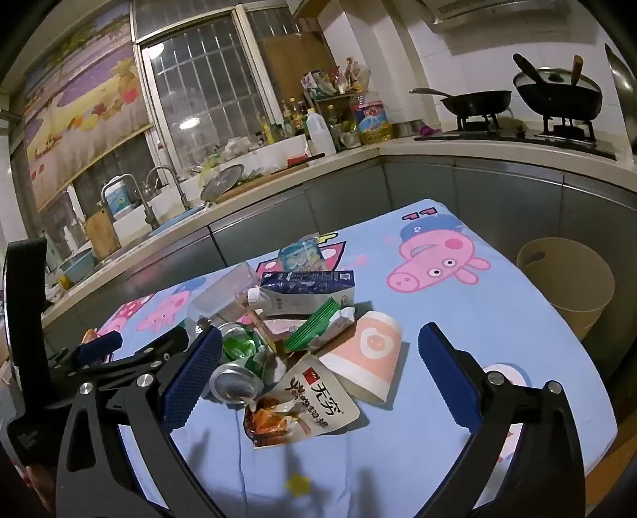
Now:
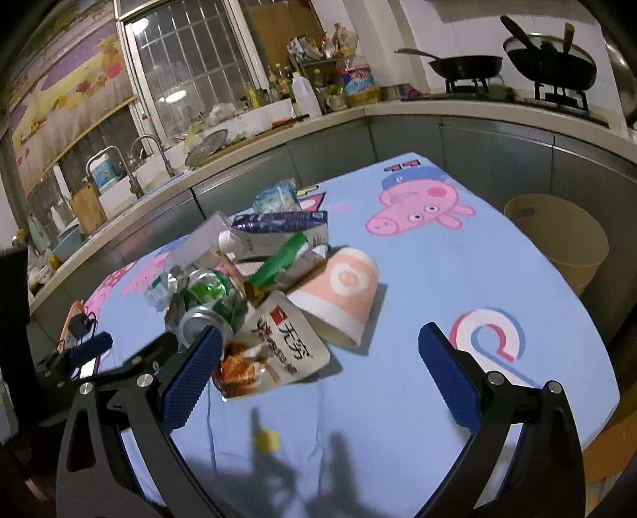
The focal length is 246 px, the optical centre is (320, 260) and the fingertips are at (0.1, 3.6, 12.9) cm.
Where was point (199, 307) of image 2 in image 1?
[230, 363]
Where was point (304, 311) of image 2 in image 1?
[336, 373]
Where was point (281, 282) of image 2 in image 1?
[314, 346]
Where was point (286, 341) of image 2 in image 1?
[318, 399]
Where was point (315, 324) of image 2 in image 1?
[346, 384]
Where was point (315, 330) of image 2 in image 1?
[346, 389]
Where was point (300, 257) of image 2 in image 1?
[333, 324]
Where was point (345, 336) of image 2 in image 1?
[373, 395]
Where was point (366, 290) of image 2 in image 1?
[392, 352]
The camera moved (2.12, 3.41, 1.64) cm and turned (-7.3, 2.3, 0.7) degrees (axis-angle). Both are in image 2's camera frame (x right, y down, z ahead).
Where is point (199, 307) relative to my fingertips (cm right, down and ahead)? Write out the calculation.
Same point in image 1: (230, 363)
Lens distortion: too large to triangulate
Estimated depth ≈ 23.4 cm
Right of the camera ≈ -12.9 cm
Down from the camera ≈ 5.0 cm
Offset = (right, down, depth) - fingertips = (-12.9, 5.0, 23.4) - (0.1, 3.6, 12.9) = (-13.0, 1.4, 10.5) cm
Between the fingers? no
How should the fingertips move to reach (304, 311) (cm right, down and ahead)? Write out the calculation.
Same point in image 1: (336, 373)
Lens distortion: too large to triangulate
Estimated depth ≈ 20.6 cm
Right of the camera = (x - centre x) × depth / focal length = (304 - 320) × 20.6 / 246 = -1.3 cm
Down from the camera = (y - centre y) × depth / focal length = (311 - 260) × 20.6 / 246 = 4.3 cm
Offset = (right, down, depth) - fingertips = (-1.3, 4.3, 20.6) - (0.1, 3.6, 12.9) = (-1.4, 0.7, 7.7) cm
Between the fingers? no
